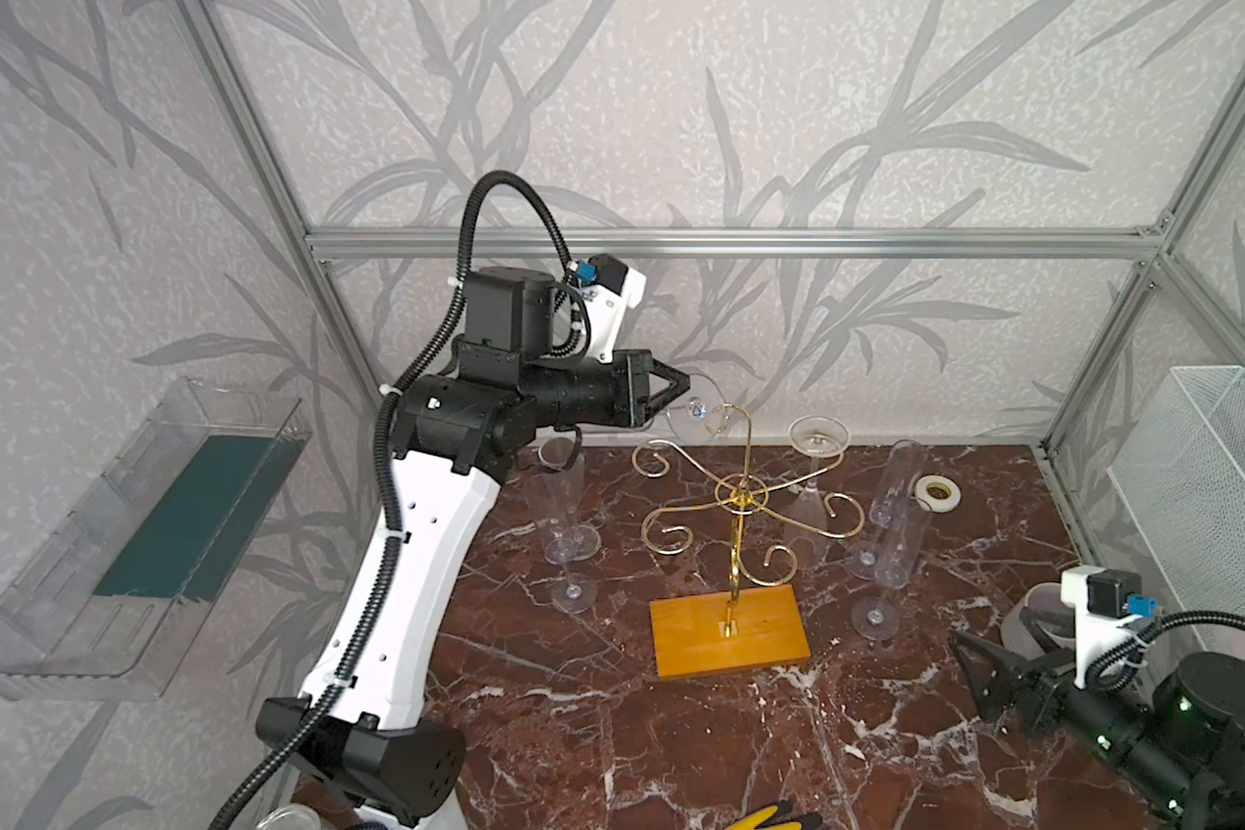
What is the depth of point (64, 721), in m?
0.626
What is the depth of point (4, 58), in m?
0.567
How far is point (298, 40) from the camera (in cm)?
78.7
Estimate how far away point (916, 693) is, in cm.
93.6
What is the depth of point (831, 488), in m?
1.169
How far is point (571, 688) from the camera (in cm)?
94.1
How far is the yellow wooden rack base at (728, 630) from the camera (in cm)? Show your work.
Physical size ~ 21.5 cm
Opposite edges: (654, 639), (802, 620)
Size in the image = sqrt((802 - 654)**2 + (639 - 620)**2) = 149 px
Focal length ~ 690 px
Distance from the camera = focal length * physical size / size in the image = 690 * 21.5 / 149 = 99.6 cm
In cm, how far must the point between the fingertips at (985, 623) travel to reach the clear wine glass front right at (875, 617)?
36.0
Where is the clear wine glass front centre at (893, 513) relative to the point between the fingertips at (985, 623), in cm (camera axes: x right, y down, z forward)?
1.6, -9.8, 35.5
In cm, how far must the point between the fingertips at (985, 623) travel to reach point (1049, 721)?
10.6
